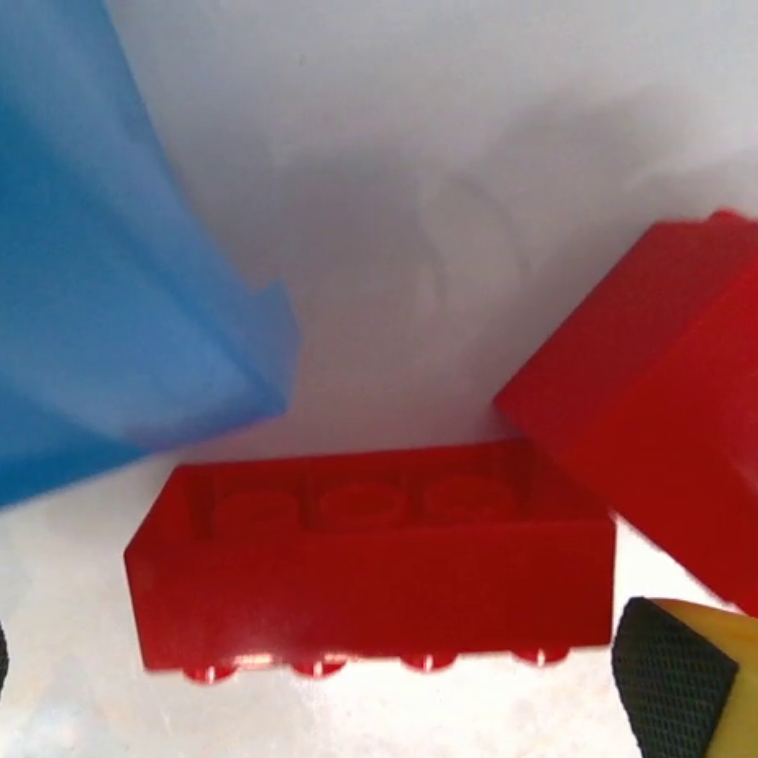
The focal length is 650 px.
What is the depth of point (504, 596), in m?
0.083
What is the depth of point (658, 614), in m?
0.083
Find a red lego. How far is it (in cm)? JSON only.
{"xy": [424, 557], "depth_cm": 8.3}
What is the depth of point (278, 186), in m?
0.101
